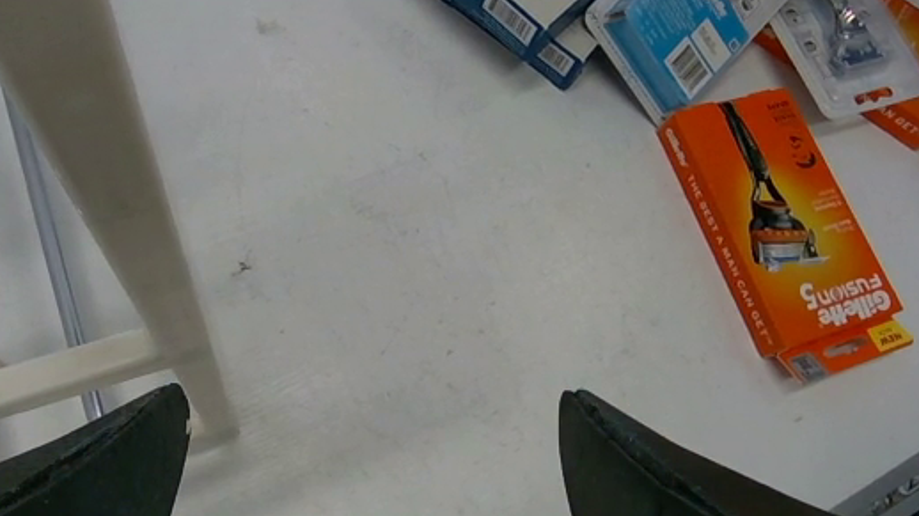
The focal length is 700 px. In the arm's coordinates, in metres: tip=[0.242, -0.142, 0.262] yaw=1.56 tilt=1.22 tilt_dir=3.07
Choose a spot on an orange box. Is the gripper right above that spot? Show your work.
Orange box: at (818, 304)
Spot straight below the gripper: (313, 498)
Offset right in the image ≈ 0.316 m
Offset up in the image ≈ 0.127 m
Image right, in the arm's axes = (cos(yaw), sin(yaw)) = (cos(1.56), sin(1.56)) = (0.011, 1.000)
Image up, in the arm's axes = (-sin(yaw), cos(yaw)) = (-1.000, 0.011)
Move = offset right × image right + offset up × image up = 0.316 × (0.011, 1.000) + 0.127 × (-1.000, 0.011) = (-0.124, 0.317) m
Target = tip + move = (0.242, -0.142) + (-0.124, 0.317) = (0.118, 0.175) m
Distance to move = √((-0.124)² + 0.317²) = 0.340 m
Lined up (within 0.02 m)? 0.340 ≥ 0.02, so no
